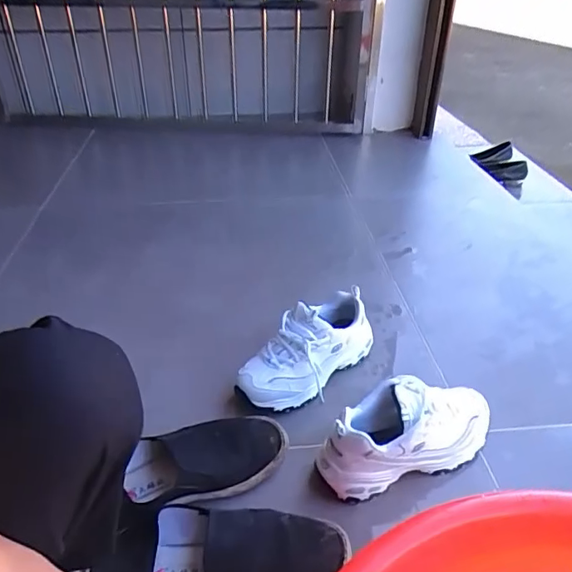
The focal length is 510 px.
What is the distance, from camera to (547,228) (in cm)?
131.0

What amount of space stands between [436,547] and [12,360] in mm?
372

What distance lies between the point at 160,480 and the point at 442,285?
0.684 meters

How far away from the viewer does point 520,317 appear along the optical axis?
3.108 feet

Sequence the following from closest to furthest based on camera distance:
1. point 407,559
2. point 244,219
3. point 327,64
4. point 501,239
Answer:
point 407,559 → point 501,239 → point 244,219 → point 327,64

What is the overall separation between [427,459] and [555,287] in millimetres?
570

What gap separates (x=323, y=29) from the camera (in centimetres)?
179.4

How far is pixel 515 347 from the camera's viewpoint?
893 mm

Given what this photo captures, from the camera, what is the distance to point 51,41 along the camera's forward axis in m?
1.467

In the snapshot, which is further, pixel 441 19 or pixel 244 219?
pixel 441 19

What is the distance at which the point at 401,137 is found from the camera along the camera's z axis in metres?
1.813

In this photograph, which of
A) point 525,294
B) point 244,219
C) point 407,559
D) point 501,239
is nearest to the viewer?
point 407,559

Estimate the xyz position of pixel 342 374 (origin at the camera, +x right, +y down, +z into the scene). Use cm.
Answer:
(9.1, 14.1, 81.1)

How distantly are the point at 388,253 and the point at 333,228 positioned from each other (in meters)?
0.147

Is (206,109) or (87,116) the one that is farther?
(206,109)

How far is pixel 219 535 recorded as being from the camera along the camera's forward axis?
0.531 m

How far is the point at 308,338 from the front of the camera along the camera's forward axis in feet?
2.417

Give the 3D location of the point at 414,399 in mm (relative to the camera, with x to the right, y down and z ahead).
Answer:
(167, 147, 659)

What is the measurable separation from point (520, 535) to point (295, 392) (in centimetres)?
34.0

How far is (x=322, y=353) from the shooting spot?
74.8 centimetres

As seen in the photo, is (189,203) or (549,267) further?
(189,203)

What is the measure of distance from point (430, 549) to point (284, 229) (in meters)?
0.877

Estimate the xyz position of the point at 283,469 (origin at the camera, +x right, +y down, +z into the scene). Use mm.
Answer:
(-4, 235, 651)
